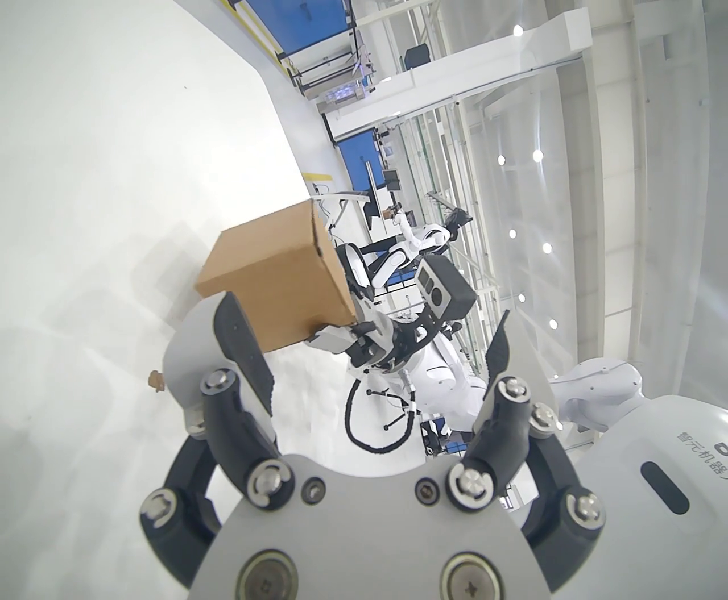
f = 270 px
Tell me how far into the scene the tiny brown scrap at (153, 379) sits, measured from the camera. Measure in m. 0.162 m
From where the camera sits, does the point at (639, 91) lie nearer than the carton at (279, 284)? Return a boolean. false
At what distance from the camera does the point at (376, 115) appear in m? 4.580 m
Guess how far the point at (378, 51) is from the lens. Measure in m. 4.663 m
